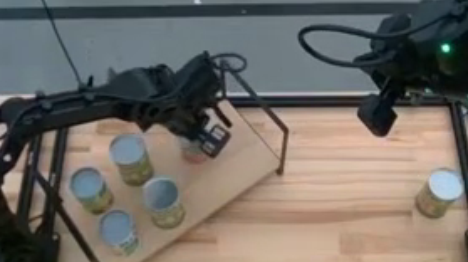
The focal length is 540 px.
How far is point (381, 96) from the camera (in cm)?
65.3
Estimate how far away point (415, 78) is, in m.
0.643
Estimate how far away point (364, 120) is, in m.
0.655
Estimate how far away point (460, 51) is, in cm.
54.6
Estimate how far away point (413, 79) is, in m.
0.646
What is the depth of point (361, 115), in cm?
65.4
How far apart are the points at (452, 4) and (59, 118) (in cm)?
50.7
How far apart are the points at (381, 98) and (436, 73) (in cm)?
7.0
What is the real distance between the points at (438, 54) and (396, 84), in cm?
11.6
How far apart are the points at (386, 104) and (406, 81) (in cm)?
3.7
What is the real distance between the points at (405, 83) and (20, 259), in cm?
69.1
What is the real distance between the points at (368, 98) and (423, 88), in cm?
6.6
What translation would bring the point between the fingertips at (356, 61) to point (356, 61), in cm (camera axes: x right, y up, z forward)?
-0.2, -0.2, -1.0
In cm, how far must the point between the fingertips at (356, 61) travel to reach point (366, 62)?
3.3
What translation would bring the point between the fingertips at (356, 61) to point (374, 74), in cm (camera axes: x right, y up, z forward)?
1.0, -3.3, -7.0
